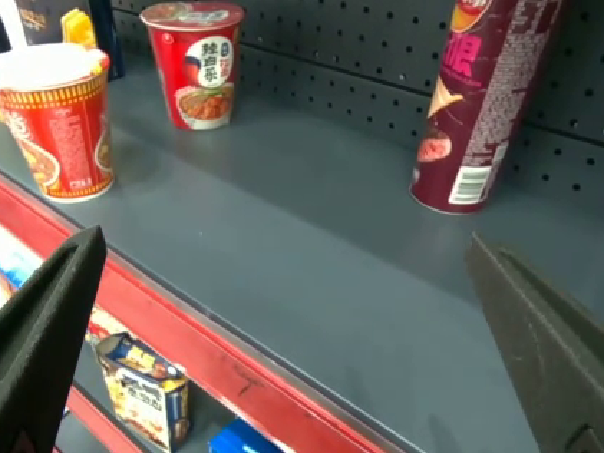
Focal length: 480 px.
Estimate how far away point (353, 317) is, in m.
0.347
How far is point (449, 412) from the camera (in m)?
0.292
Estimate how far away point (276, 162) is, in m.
0.495
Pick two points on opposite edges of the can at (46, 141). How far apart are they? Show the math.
Physical span ≈ 13.1 cm
Endpoints: (43, 45), (49, 197)
Span in the image = √((49 - 43)² + (197 - 45)²) = 152 px
